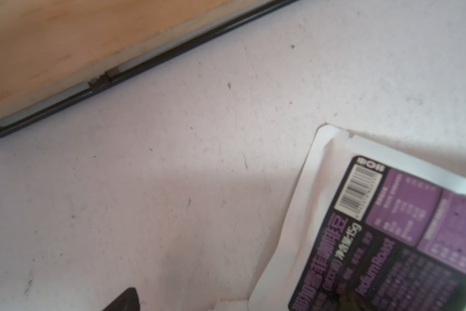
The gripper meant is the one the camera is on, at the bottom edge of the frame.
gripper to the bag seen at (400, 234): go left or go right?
The answer is right.
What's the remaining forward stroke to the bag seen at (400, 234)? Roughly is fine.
Roughly 1 cm ahead of the tips.
